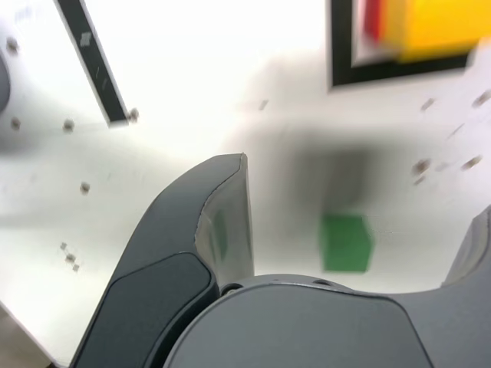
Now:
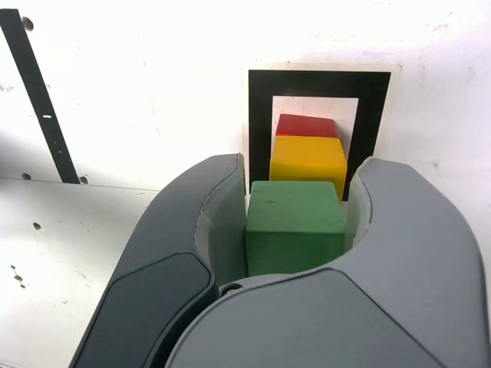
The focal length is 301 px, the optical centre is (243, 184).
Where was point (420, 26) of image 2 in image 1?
out of view
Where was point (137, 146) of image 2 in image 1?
[194, 53]
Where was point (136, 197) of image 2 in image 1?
[196, 123]
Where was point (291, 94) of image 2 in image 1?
out of view
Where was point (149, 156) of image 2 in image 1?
[208, 64]
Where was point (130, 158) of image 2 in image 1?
[187, 72]
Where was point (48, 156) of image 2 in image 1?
[92, 92]
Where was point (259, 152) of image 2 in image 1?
[341, 28]
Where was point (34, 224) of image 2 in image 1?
[82, 186]
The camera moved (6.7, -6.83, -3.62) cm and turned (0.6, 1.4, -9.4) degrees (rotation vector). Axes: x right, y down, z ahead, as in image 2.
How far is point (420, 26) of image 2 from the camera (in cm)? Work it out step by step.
In image 1: out of view, so can't triangulate
Depth ≈ 18.6 cm
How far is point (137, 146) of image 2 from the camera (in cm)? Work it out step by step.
In image 1: (194, 53)
Lens distortion: small
With the camera's turn undone = (194, 53) rotated by (-0.6, -1.4, 9.4) degrees = (209, 49)
Disparity in y = 49 − 146 = -97 px
Pixels from centre = 49 − 184 = -135 px
Depth = (focal length × move down − pixels from centre × move ahead) / disparity = (301 × (-6.83) − (-135) × (-3.62)) / (-97) = (-2055.83 − 488.7) / (-97) = -2544.53 / (-97) = 26.2 cm
